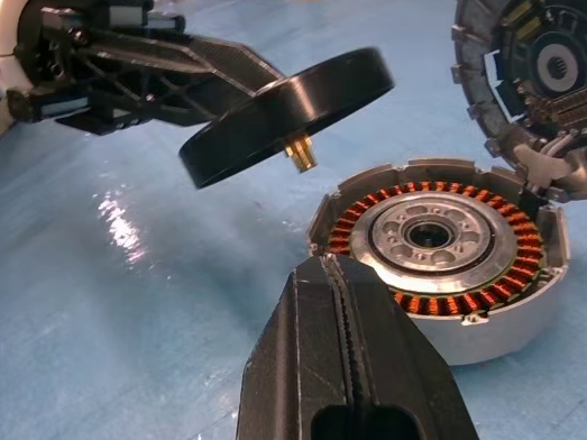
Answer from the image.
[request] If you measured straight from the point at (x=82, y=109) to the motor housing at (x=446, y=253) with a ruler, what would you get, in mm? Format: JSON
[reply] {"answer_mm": 155}
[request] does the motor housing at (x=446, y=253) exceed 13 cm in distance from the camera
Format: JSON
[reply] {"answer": true}
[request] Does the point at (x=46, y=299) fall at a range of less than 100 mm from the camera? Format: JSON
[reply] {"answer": false}
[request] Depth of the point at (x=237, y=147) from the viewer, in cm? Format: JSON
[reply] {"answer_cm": 13.2}
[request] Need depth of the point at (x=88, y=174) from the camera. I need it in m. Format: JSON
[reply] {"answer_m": 0.350}
